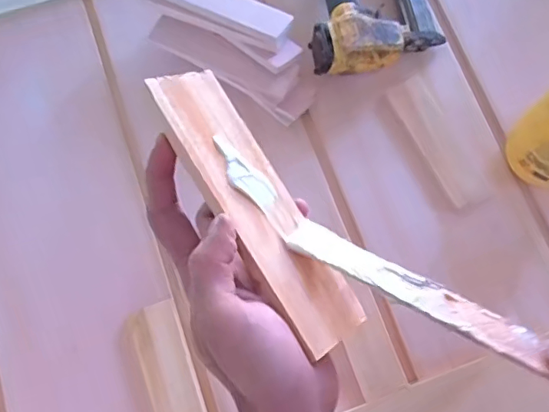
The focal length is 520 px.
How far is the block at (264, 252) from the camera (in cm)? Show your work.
Opposite edges: (167, 75), (338, 341)
True size ≈ 18.0 cm
Size in pixels = √((338 - 167)² + (341 - 75)²) = 316 px
Distance from the camera = focal length × true size / size in pixels = 520 × 18.0 / 316 = 29.6 cm
